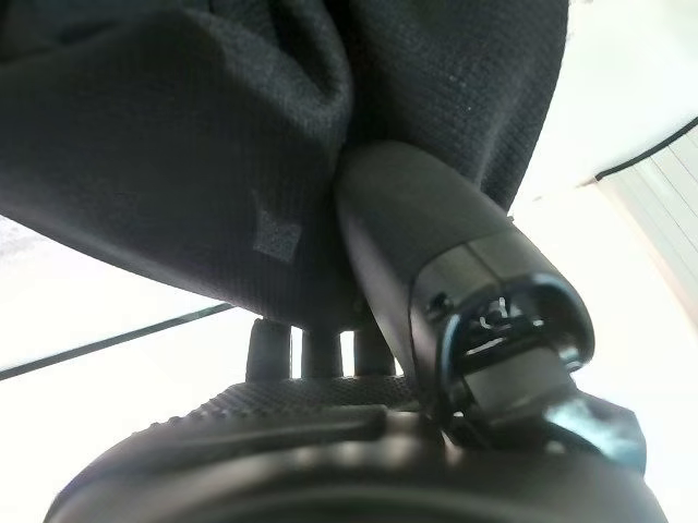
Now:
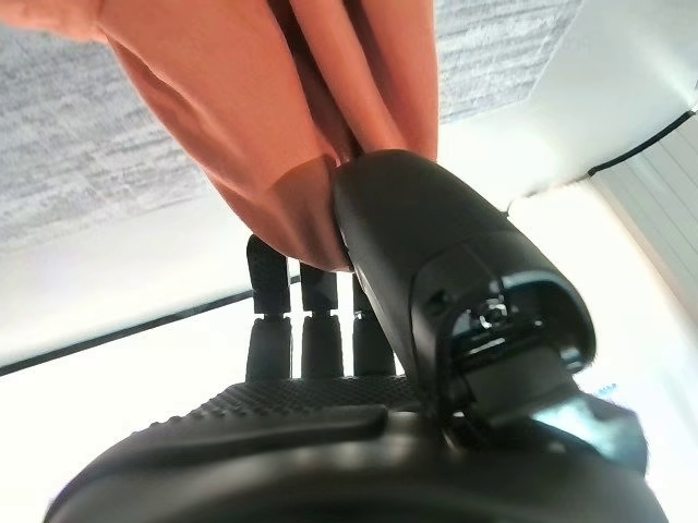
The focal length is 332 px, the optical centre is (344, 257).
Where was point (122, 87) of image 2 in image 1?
hidden
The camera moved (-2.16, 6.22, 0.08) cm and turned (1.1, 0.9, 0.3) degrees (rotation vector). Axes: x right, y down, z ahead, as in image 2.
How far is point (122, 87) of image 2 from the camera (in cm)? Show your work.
In image 1: hidden, so can't triangulate
Depth by eye ≈ 71.6 cm
